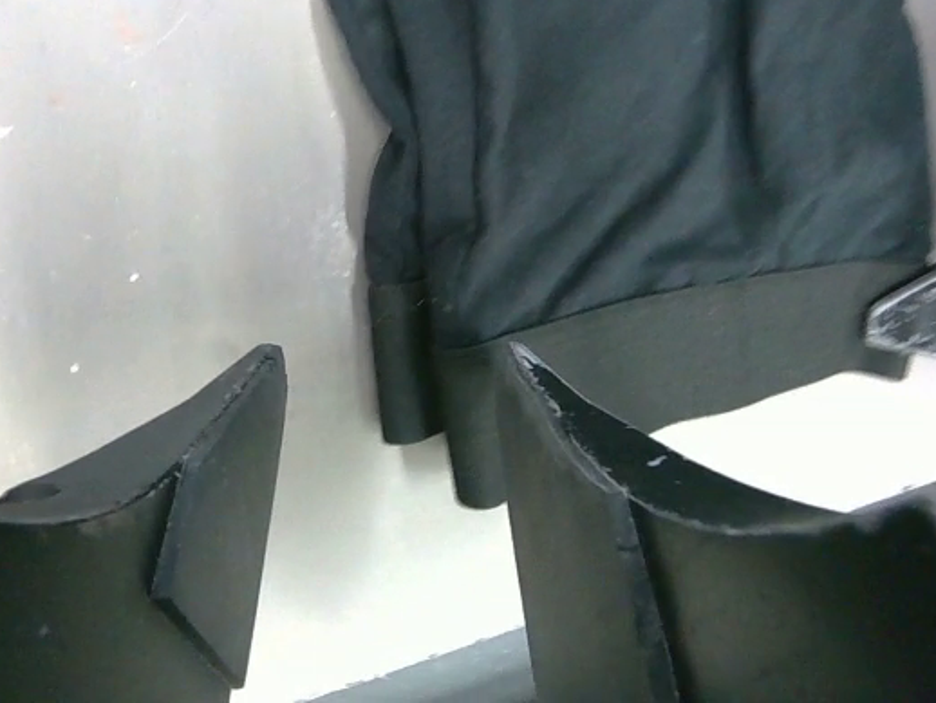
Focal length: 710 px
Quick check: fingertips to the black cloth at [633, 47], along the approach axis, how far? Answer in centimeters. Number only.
7.9
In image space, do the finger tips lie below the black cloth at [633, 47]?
yes
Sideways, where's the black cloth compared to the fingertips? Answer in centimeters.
right by 6.2
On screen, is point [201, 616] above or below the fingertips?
below
